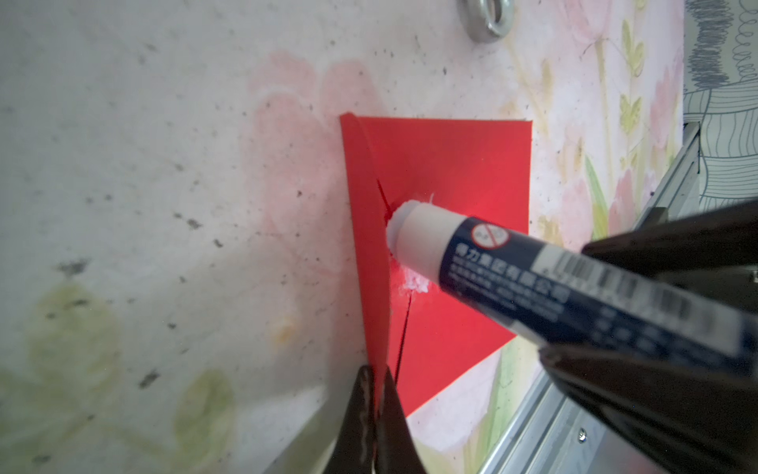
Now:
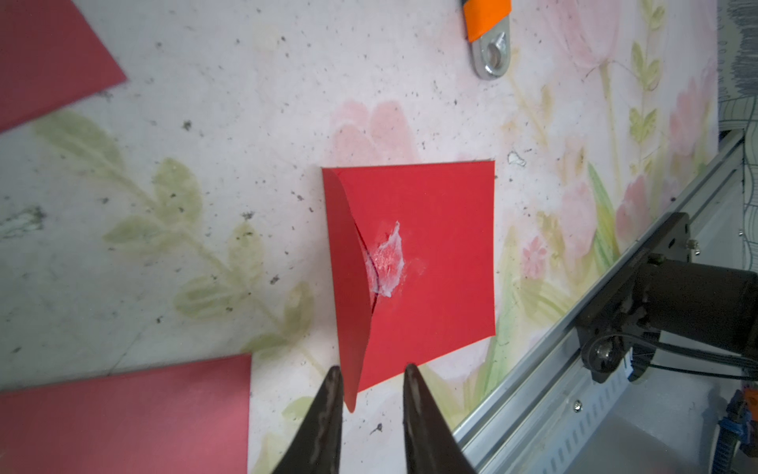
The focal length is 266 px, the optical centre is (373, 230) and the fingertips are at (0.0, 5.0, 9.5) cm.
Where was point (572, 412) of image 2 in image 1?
[577, 444]
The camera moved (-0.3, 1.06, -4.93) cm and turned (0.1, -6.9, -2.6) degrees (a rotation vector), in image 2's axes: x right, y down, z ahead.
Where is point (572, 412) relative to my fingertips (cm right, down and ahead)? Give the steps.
Match in image 1: (577, 444)
Lens distortion: small
With the camera's turn undone = (577, 444) rotated by (-0.1, 6.9, 2.6) degrees = (622, 479)
Shift in y = 479 - 412 = 67 px
Pixels from centre = 479 - 230 = 249 px
Depth = (focal length × move down - pixels from centre × move ahead) / shift = (266 × 1.06 - 249 × (-4.93)) / 67 = (281.96 - (-1227.57)) / 67 = 1509.53 / 67 = 22.5 cm
Right of the camera ≈ 16.8 cm
Down from the camera ≈ 14.5 cm
Offset = (right, down, depth) - fingertips = (16.8, 14.5, 22.5) - (0.0, 5.0, 9.5) = (16.8, 9.5, 13.0) cm
If I closed now, would that point be between the fingertips? no
